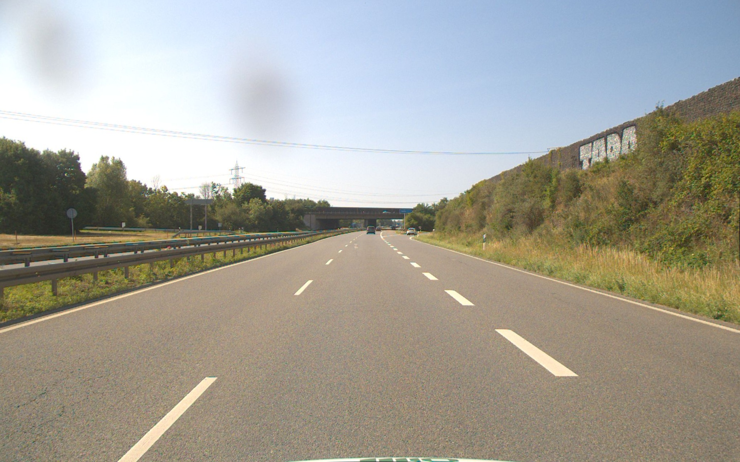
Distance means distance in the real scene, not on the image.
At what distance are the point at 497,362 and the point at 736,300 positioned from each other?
21.7ft

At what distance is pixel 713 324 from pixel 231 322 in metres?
7.80

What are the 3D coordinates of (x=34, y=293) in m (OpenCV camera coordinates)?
(-7.05, 1.30, 12.84)

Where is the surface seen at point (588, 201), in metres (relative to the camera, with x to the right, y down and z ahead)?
(10.76, -1.23, 31.49)

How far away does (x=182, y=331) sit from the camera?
8.88 meters

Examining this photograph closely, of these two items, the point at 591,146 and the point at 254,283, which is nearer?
the point at 254,283

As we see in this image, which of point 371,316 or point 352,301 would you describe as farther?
point 352,301

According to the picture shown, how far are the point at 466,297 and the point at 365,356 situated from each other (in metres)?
6.74

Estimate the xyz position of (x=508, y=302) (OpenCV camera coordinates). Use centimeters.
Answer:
(275, 149, 1288)

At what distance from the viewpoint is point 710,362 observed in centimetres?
729

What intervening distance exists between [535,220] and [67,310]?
3304cm

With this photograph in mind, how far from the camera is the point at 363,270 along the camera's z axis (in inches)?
857

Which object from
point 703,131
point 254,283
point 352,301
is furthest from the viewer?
point 703,131

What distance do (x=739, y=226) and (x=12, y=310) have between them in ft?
60.9

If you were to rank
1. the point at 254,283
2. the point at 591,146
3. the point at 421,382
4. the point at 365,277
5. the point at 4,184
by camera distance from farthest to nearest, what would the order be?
the point at 4,184, the point at 591,146, the point at 365,277, the point at 254,283, the point at 421,382

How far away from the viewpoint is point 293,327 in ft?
30.6

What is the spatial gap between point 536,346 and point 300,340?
310 centimetres

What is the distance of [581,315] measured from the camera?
11063mm

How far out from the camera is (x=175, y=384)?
5.88m

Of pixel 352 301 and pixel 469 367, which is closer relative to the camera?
pixel 469 367

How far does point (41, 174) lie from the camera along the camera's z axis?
2959 inches

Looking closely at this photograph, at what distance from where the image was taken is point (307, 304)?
39.6ft

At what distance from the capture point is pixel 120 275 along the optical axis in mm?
17070
